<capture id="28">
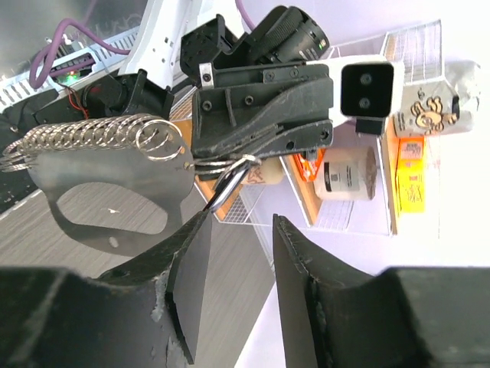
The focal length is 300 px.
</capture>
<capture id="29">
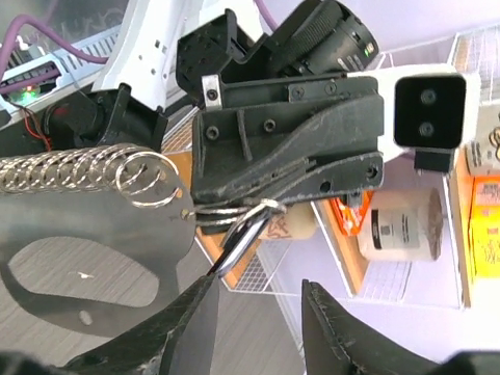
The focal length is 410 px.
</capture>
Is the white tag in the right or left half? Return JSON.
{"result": "right"}

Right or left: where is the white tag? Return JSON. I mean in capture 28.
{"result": "right"}

